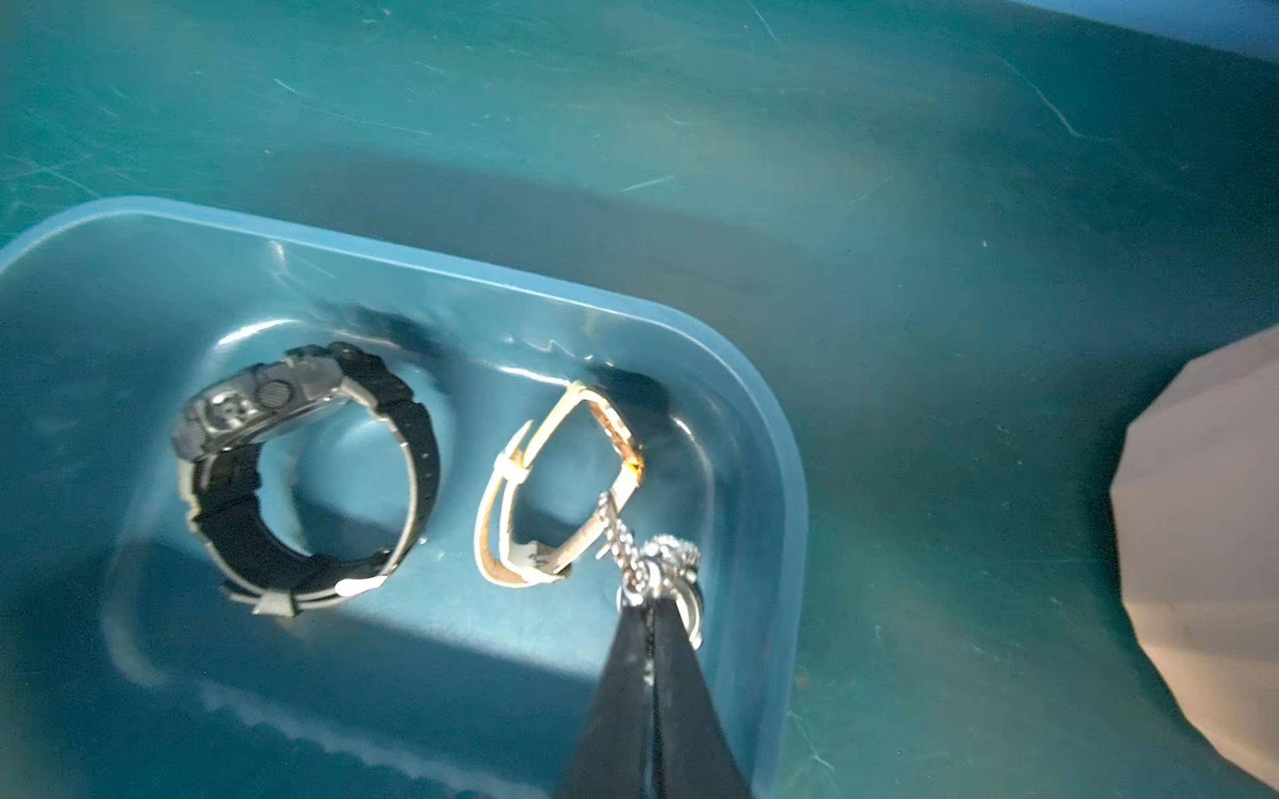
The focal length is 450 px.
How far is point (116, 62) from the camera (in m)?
0.222
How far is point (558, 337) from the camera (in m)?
0.147
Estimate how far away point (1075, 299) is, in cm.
18.4
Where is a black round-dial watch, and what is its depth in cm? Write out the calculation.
Location: (273, 397)
Edges: (266, 364), (359, 593)
Size in pixels = sqrt((359 - 266)^2 + (593 - 364)^2) = 247 px
True size: about 7.4 cm
Depth = focal length * true size / size in pixels = 450 * 7.4 / 247 = 13.5 cm
